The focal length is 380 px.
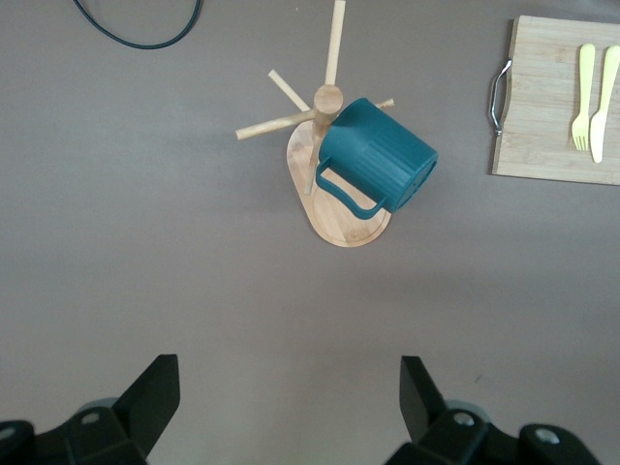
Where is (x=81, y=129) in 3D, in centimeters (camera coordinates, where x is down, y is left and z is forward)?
(-17.1, 36.7, 59.1)

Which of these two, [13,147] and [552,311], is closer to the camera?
[13,147]

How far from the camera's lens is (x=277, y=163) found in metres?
0.605

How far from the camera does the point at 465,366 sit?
2.172ft

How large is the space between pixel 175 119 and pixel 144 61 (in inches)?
3.88

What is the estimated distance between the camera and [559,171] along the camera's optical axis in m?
0.600

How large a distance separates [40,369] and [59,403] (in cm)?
7.0

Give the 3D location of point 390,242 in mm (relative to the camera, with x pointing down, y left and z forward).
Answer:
(10, -130, 627)

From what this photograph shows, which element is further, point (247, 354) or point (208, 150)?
point (247, 354)

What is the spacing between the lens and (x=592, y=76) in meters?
0.576

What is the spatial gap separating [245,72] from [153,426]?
0.561m

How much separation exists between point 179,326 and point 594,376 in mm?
741

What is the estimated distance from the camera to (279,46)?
1.905 feet

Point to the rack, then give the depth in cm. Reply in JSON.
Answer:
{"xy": [343, 228], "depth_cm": 61.2}

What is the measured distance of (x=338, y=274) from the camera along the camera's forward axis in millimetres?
633

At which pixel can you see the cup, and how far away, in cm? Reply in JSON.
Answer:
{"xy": [383, 160], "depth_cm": 35.8}

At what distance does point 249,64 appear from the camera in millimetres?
584

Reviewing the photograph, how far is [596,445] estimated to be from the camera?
68.9 centimetres
